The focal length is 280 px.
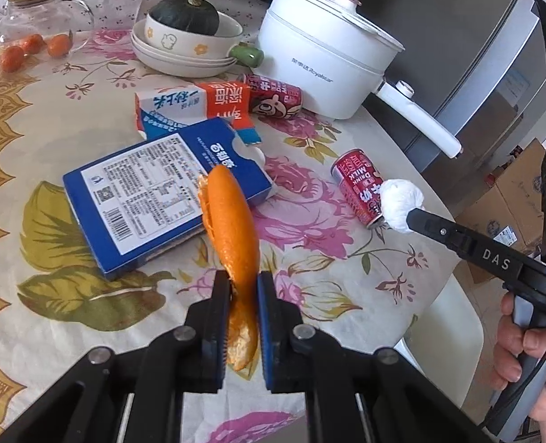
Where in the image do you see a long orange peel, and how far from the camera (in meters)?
(230,233), 0.119 meters

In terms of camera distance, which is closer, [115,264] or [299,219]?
[115,264]

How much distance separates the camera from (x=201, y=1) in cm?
29.3

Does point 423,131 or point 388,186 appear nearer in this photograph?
point 388,186

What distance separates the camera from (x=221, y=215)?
122 mm

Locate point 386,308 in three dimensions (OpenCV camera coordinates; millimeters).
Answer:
(118, 90, 258)

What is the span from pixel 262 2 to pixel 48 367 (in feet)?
2.175

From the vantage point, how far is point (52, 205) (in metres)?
0.173

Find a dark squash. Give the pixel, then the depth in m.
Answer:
(186, 13), 0.275 m

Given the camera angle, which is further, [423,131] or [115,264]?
[423,131]

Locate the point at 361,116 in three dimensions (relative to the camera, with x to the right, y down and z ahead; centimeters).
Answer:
(18.4, -20.9, 51.1)

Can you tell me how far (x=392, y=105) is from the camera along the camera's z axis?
0.420 metres

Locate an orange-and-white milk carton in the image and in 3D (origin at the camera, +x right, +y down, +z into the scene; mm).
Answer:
(194, 103), at (-79, -122, 258)

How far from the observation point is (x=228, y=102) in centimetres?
28.0

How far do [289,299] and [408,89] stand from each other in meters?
0.406

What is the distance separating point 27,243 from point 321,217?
27.9 cm

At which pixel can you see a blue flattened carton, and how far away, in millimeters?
(165, 193), 195 millimeters

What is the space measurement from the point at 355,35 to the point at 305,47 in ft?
0.238

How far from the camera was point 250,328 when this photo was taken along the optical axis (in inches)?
4.41

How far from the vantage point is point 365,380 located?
65mm

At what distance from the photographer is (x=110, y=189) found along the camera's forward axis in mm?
177
